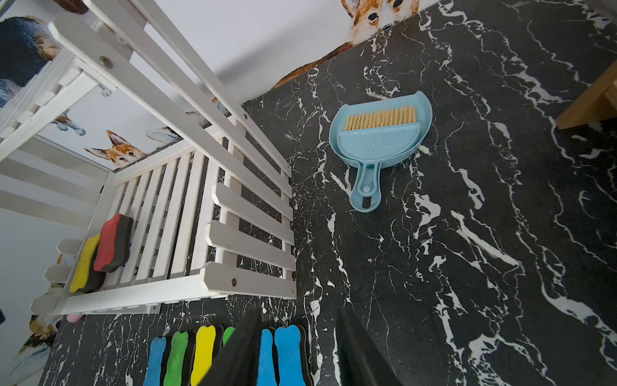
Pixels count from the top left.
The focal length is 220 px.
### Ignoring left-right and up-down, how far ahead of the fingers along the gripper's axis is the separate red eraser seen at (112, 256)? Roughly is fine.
about 16 centimeters

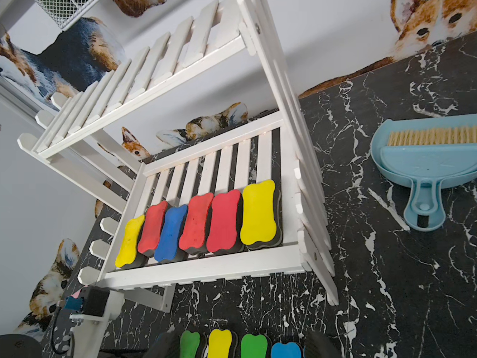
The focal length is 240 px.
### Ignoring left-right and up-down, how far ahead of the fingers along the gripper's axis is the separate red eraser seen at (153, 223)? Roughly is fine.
about 22 centimeters

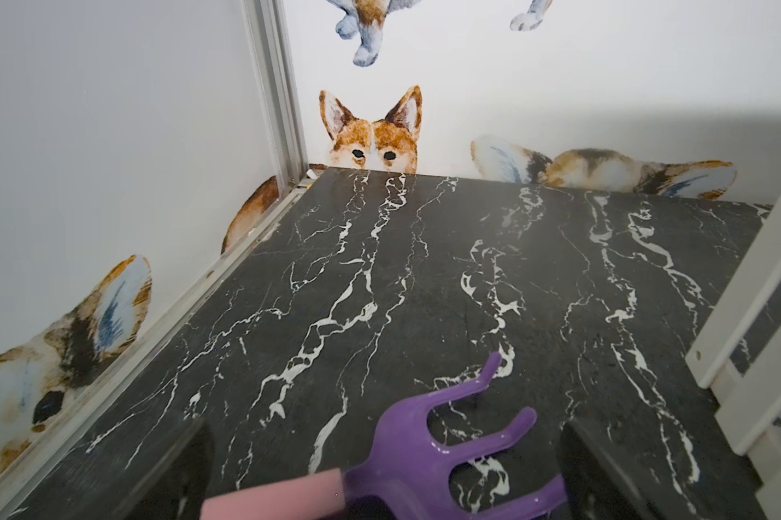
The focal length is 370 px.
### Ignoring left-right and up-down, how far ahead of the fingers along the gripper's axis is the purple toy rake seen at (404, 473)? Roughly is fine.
about 5 centimeters

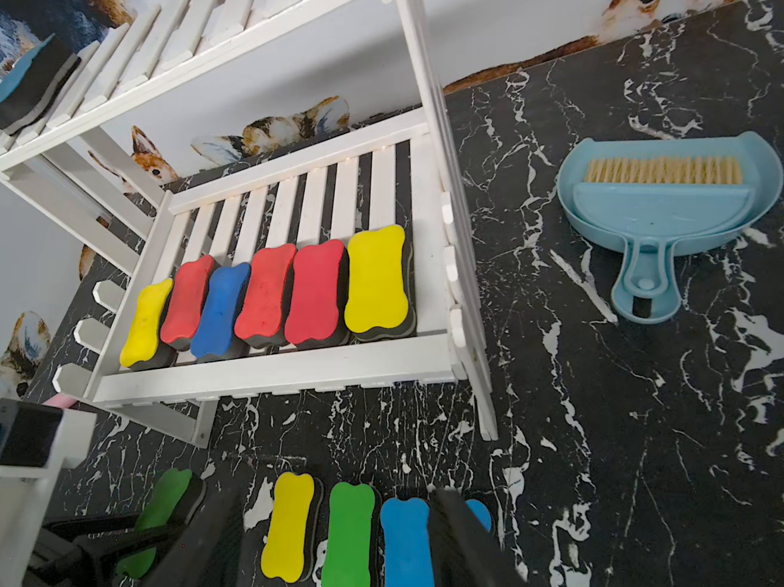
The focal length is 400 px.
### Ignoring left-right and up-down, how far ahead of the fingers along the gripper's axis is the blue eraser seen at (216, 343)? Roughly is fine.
about 16 centimeters

